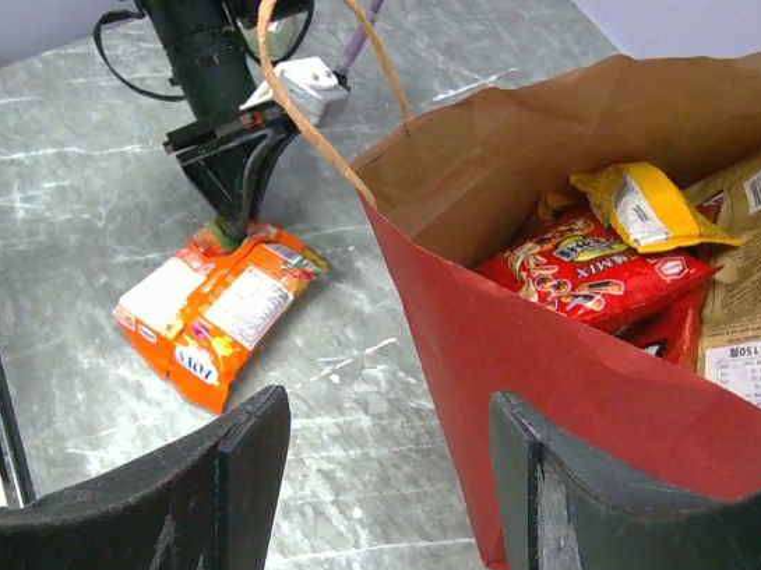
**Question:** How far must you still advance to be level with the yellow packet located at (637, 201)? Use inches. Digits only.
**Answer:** 8

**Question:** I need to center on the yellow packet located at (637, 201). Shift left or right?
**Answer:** right

